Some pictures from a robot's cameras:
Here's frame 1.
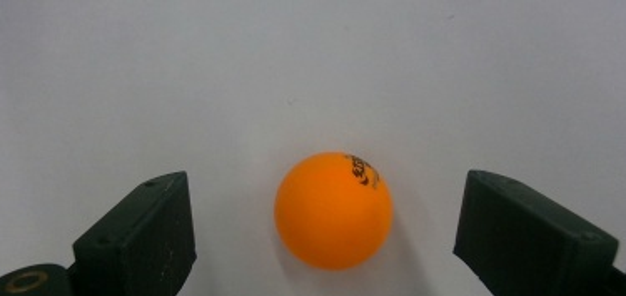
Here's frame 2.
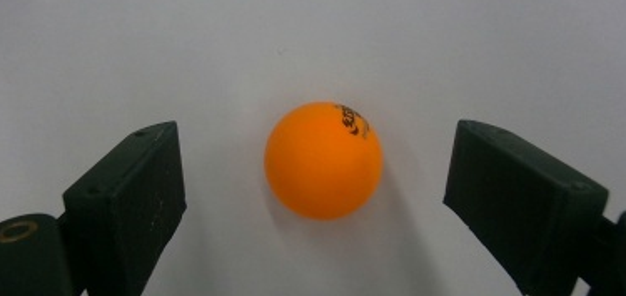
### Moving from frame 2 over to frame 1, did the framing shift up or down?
Up

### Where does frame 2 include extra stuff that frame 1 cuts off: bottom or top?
Bottom

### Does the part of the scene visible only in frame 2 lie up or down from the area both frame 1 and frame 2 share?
Down

